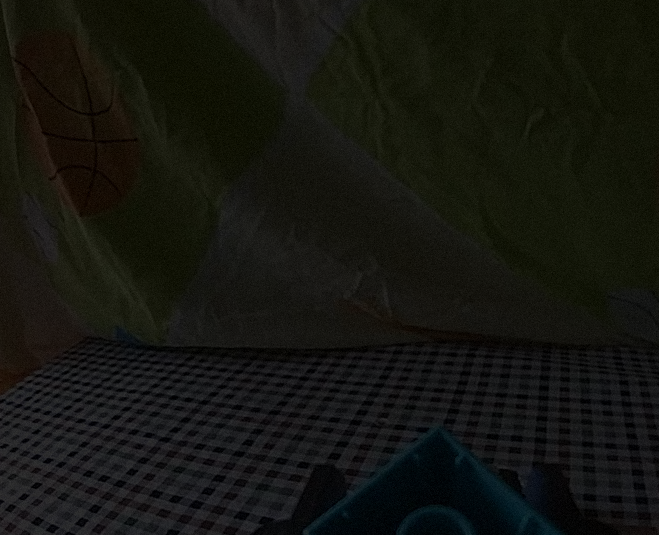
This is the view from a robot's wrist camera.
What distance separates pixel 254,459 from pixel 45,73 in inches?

Around 13.9in.

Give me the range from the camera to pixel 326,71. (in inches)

Around 13.7in.

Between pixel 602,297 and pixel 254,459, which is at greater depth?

Pixel 602,297.

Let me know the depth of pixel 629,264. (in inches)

Around 12.6in.

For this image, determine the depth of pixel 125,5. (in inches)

Around 14.6in.

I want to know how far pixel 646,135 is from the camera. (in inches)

Around 11.4in.

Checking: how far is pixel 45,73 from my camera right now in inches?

Around 15.2in.

